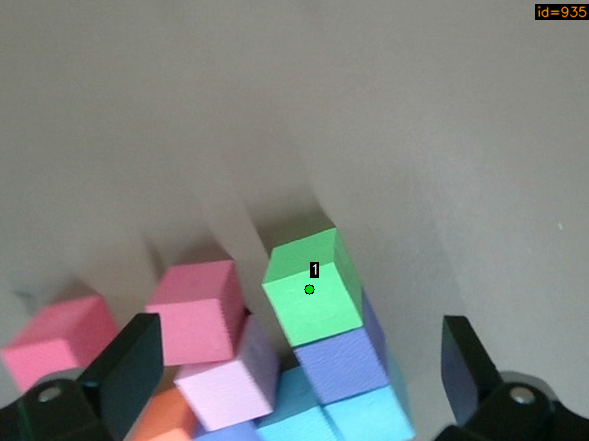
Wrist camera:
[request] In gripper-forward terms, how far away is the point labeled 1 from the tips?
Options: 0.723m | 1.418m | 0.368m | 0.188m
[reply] 0.188m
